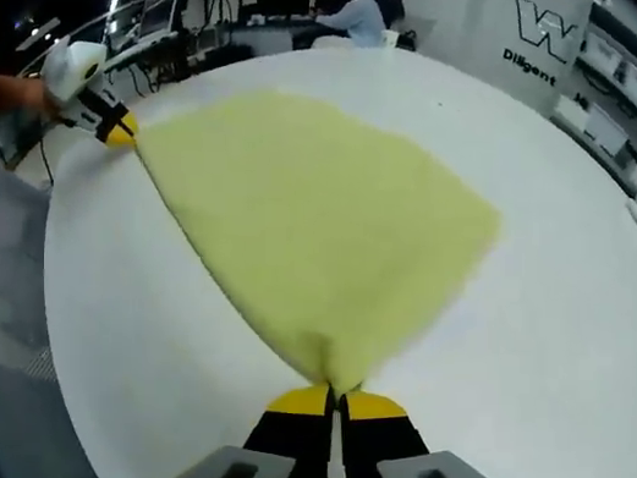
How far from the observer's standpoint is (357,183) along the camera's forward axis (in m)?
0.20

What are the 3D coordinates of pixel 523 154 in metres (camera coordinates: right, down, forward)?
(0.322, -0.148, 0.303)

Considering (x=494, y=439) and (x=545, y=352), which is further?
(x=545, y=352)

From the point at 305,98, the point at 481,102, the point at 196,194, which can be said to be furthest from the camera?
the point at 481,102

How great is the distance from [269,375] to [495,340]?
0.14 meters

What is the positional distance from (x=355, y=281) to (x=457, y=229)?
95 mm

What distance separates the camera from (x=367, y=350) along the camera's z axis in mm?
126

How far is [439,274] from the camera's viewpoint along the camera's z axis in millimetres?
154

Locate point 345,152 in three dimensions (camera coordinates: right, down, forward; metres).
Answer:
(0.024, -0.082, 0.232)

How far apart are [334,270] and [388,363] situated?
0.06m

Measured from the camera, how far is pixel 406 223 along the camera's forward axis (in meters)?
0.18

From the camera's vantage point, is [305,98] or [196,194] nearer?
[196,194]

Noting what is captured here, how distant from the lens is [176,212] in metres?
0.19

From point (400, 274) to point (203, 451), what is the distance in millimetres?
153

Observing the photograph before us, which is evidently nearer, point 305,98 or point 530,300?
point 530,300

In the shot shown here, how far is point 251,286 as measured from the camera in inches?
5.85

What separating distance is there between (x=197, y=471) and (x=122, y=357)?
0.12 m

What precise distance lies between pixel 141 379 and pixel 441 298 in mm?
191

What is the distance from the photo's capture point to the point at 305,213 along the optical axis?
18.4 cm

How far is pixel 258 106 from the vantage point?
0.30m

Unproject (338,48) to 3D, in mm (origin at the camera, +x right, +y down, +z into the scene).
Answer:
(51, -618, 666)

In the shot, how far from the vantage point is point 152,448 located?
0.275ft

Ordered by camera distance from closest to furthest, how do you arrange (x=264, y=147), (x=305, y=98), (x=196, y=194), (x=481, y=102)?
(x=196, y=194)
(x=264, y=147)
(x=305, y=98)
(x=481, y=102)
